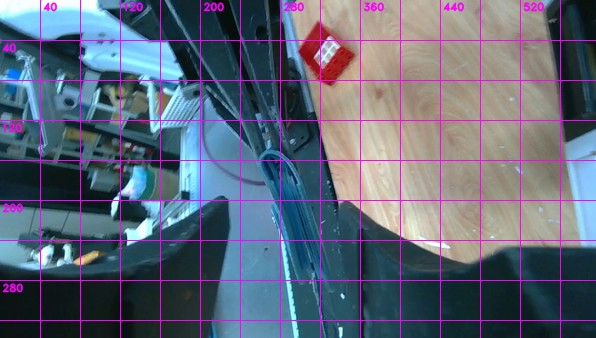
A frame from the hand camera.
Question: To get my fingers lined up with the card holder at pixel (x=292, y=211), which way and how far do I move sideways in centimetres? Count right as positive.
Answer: 0.5

